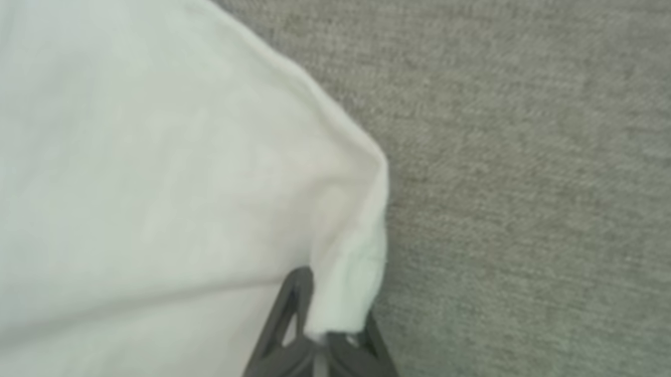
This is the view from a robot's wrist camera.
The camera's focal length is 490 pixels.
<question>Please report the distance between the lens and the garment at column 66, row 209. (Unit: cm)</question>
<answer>~10.3 cm</answer>
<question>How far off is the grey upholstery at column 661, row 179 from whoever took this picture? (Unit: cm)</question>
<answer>~8.6 cm</answer>
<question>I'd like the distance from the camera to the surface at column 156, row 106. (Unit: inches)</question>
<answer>~4.0 in</answer>
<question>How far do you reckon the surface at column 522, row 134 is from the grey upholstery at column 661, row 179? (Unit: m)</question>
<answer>~0.024 m</answer>
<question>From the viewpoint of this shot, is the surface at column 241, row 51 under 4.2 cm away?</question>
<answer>no</answer>
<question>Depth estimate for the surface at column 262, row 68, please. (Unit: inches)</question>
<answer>~3.8 in</answer>
